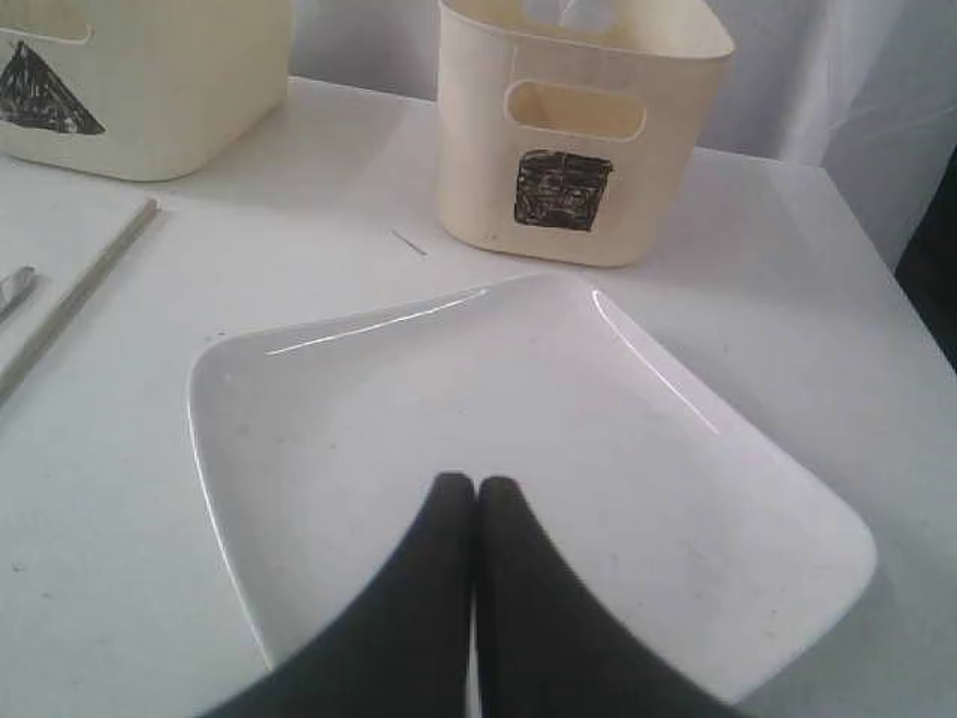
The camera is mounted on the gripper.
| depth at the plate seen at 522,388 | 381 millimetres |
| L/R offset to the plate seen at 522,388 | right by 25 millimetres |
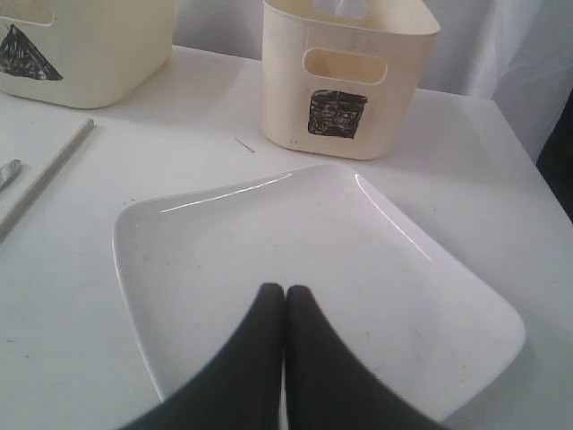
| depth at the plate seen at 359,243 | 377 millimetres |
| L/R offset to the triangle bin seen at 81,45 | left by 198 millimetres |
